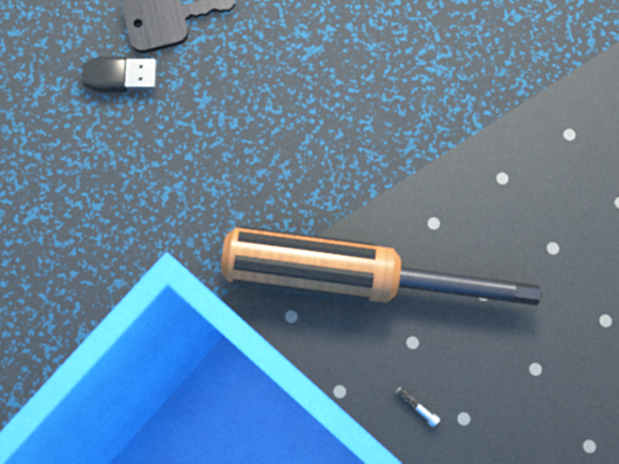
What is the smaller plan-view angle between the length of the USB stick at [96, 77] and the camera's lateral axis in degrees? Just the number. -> 0
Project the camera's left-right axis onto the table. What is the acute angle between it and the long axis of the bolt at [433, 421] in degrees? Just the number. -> 40
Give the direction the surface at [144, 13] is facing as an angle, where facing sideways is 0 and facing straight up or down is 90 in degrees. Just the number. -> 89
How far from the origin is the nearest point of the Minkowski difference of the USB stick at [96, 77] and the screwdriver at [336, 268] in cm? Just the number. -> 6.9
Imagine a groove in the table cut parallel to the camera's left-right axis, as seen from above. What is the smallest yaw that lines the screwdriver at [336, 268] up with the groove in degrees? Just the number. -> 7
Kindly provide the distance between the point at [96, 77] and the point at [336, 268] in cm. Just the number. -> 12.6
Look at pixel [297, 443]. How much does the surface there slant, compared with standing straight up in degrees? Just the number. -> 90
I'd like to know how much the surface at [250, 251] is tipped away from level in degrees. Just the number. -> 6
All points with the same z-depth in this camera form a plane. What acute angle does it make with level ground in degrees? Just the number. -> 10
